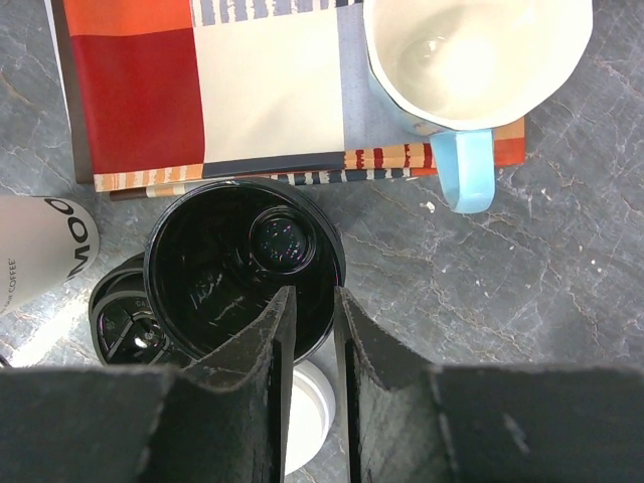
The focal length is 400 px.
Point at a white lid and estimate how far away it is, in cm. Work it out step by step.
Position in the image: (312, 396)
Endpoints: (308, 461), (316, 368)
Size in pixels = sqrt((316 - 308)^2 + (461 - 368)^2) = 93 px
Real size ≈ 6.6 cm
Depth = focal length * real size / size in pixels = 400 * 6.6 / 93 = 28.4 cm
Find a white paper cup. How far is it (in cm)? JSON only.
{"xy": [47, 233], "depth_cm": 24.9}
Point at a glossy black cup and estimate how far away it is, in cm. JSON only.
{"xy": [237, 240], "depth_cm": 24.0}
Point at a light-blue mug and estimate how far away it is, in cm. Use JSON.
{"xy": [461, 67], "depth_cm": 24.1}
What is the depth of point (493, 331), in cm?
28.5
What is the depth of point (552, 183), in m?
0.261
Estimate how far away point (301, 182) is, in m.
0.274
